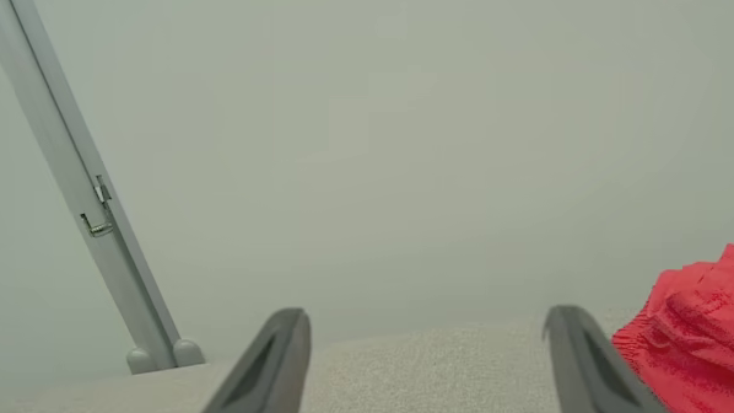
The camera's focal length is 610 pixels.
**Taking depth into account, what's the distance between pixel (561, 42) and pixel (686, 100)?
(a) 0.08 m
(b) 0.15 m**
(b)

**What's the camera depth reading for pixel (540, 113)?
(a) 1.38 m
(b) 0.69 m**
(b)

**How far are pixel (183, 154) and pixel (512, 181) from each other?
(a) 0.40 m
(b) 0.19 m
(c) 0.87 m
(d) 1.87 m**
(a)

**Does pixel (34, 312) fall at a range of less than 0.4 m from the camera?
(a) Yes
(b) No**
(b)

